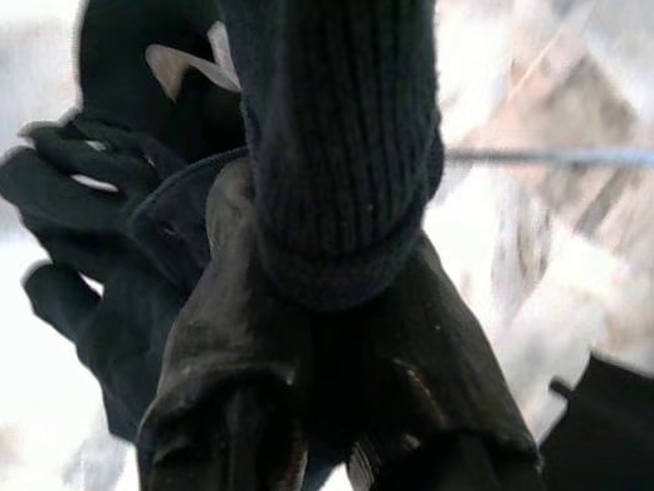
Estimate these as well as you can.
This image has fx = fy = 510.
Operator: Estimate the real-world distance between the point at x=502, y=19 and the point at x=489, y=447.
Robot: about 1002 mm
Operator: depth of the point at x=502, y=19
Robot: about 932 mm
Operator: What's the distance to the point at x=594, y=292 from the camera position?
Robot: about 1147 mm
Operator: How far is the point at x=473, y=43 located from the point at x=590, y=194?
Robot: about 430 mm
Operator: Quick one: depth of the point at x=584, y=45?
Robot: about 1023 mm
